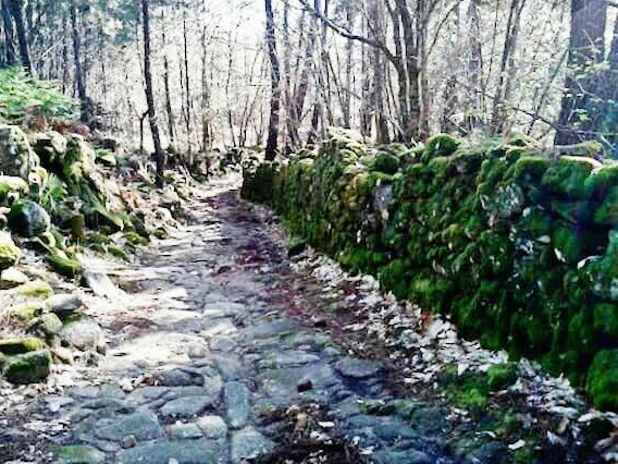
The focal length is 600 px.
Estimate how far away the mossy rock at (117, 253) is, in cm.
951.6
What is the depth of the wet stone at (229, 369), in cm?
497.9
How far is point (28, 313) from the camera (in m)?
4.95
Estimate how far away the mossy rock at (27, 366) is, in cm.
428.9
